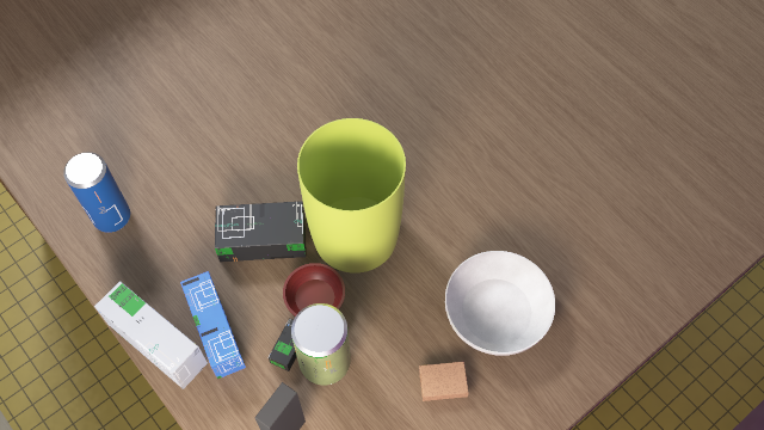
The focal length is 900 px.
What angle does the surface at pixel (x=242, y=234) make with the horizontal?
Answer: About 0 degrees.
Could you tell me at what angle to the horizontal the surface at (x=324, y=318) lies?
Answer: About 0 degrees.
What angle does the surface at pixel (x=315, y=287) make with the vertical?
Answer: About 90 degrees.
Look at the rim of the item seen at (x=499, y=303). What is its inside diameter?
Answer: About 5.4 inches.
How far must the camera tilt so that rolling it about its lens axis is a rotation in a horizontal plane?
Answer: About 27 degrees.
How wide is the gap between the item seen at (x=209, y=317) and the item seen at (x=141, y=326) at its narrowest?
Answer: About 0.2 inches.
